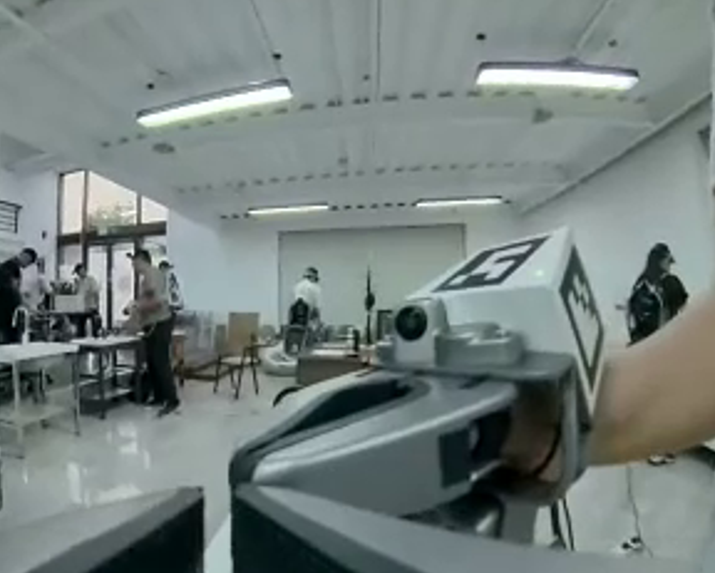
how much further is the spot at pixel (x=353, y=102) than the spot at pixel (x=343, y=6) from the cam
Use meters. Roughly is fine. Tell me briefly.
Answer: Looks like 1.2 m.
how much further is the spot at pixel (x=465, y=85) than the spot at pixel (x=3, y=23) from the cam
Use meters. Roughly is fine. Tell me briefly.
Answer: Looks like 1.8 m.
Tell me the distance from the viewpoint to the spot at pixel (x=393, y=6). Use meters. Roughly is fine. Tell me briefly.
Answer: 2.2 m or so.
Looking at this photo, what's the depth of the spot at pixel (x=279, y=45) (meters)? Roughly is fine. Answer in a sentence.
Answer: The camera is 2.4 m from the spot at pixel (x=279, y=45).
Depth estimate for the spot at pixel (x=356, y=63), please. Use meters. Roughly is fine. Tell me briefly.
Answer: Depth: 2.7 m.
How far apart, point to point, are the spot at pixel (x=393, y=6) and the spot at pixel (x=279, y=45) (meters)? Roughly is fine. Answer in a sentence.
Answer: I get 0.8 m.
